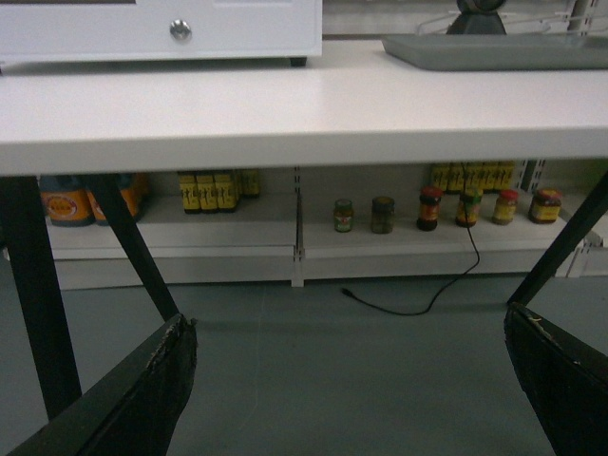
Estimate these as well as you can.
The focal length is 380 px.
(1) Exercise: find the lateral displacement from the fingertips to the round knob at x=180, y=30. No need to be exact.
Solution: 139 millimeters to the left
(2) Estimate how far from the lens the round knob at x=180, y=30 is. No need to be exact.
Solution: roughly 391 millimeters
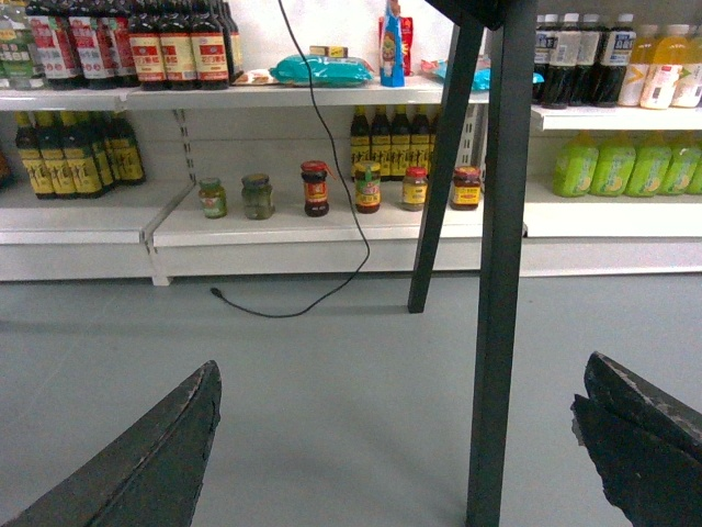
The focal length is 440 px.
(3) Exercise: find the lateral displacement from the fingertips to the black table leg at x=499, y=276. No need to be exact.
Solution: 147 millimeters to the right
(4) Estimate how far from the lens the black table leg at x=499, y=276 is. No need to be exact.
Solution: roughly 510 millimeters
